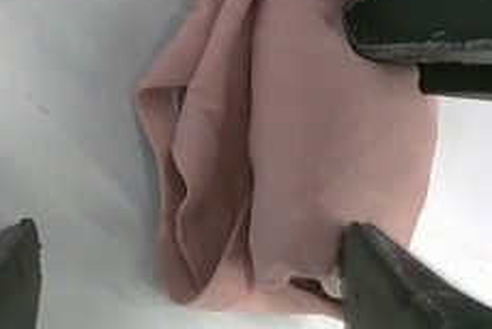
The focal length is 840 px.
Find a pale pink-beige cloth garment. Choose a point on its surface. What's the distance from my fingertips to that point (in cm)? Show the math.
Where the fingertips would meet: at (183, 246), depth ~ 14.9 cm
Pale pink-beige cloth garment: at (284, 138), depth ~ 16.3 cm
Ahead = object depth - fingertip depth = 16.3 - 14.9 = 1.4 cm
Right of the fingertips ~ 1.9 cm
Down from the fingertips ~ -1.9 cm
Total distance = sqrt(ahead**2 + right**2 + down**2) = sqrt(1.4**2 + 1.9**2 + (-1.9)**2) = 3.0 cm
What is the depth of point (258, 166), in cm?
16.6
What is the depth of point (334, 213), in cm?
16.1
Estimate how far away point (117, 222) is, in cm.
16.7
